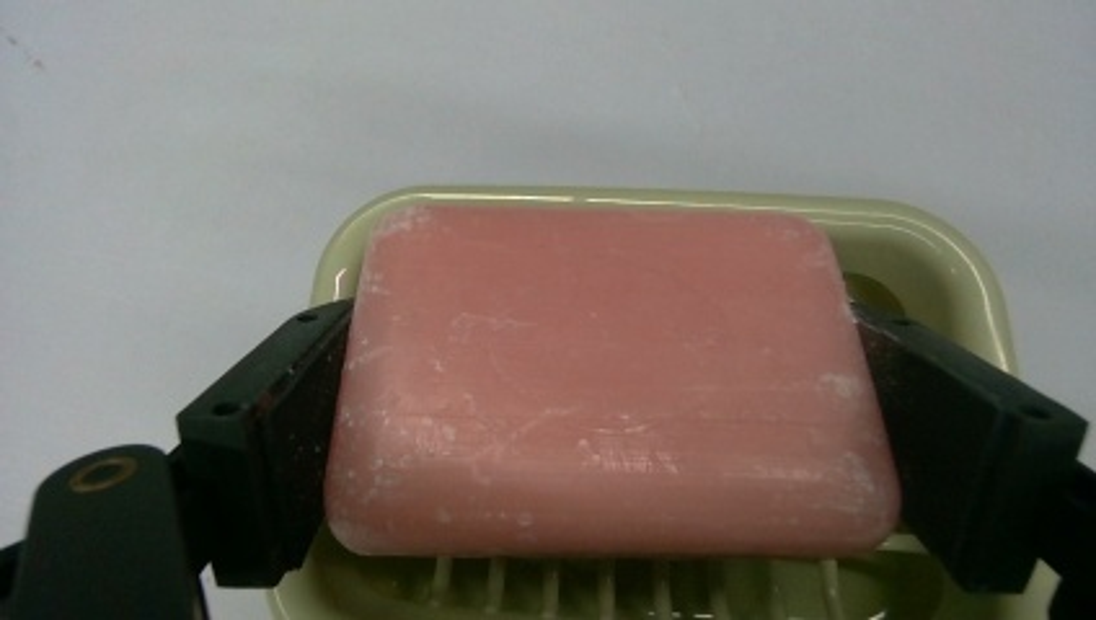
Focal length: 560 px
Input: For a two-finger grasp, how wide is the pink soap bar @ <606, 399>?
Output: 0.048 meters
